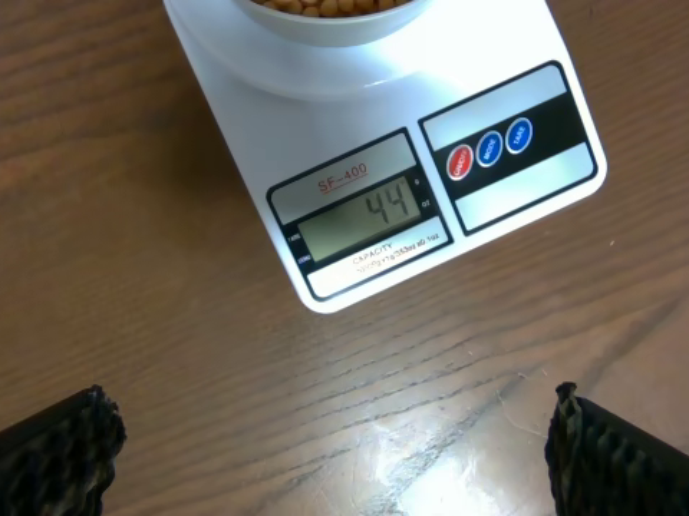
lateral correction for the scale at column 412, row 138: Right.
lateral correction for the bowl at column 352, row 30: 0.005m to the right.
TCP to the scale at column 412, row 138 along tool axis: 0.134m.
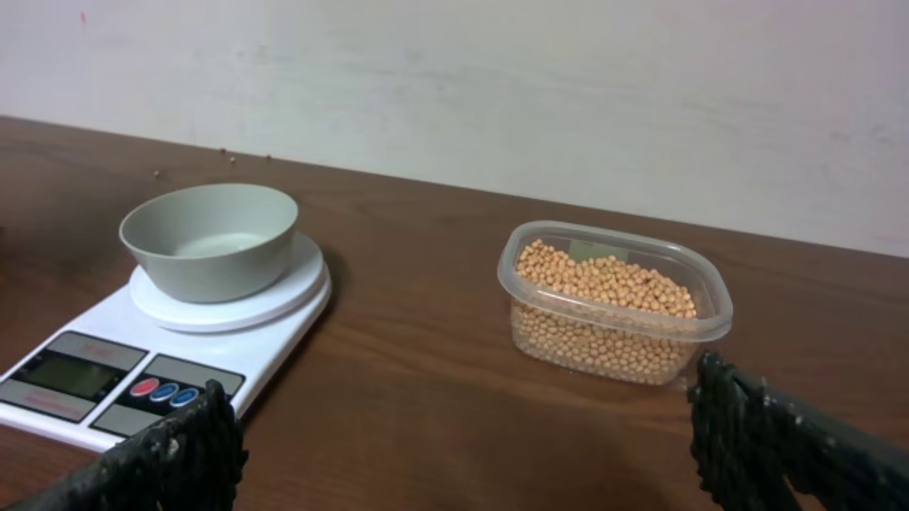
lateral correction for the bowl at column 206, row 236: Left.
lateral correction for the scale at column 124, row 366: 0.210m to the left.
TCP to the scale at column 124, row 366 along tool axis: 0.163m.
